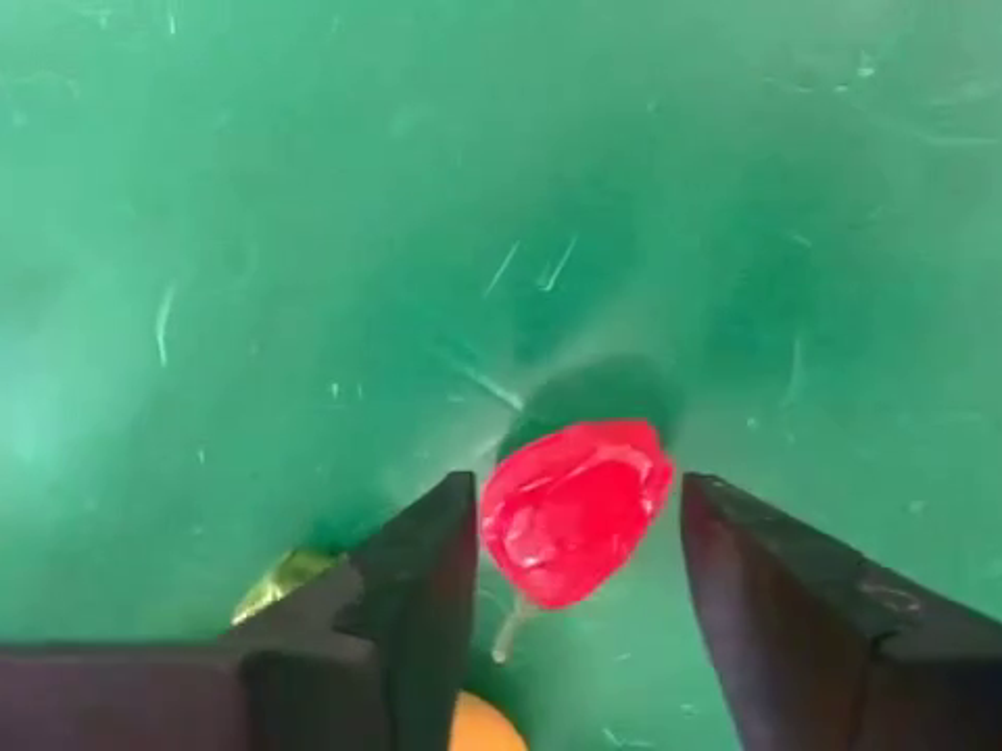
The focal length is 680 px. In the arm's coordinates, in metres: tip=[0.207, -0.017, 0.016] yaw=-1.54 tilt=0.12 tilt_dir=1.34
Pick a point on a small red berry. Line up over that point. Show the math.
Small red berry: at (573, 512)
Where the gripper would land: (582, 499)
Error right in the image ≈ -0.002 m
Error up in the image ≈ -0.002 m
Image right, in the arm's axes = (cos(yaw), sin(yaw)) = (cos(-1.54), sin(-1.54)) = (0.031, -1.000)
Image up, in the arm's axes = (-sin(yaw), cos(yaw)) = (1.000, 0.031)
Move = error right × image right + error up × image up = -0.002 × (0.031, -1.000) + (-0.002) × (1.000, 0.031) = (-0.002, 0.002) m
New position = tip + move = (0.207, -0.017) + (-0.002, 0.002) = (0.205, -0.015) m
Distance to move = √((-0.002)² + 0.002²) = 0.003 m
Lined up to begin with (within 0.02 m)? 0.003 < 0.02, so yes
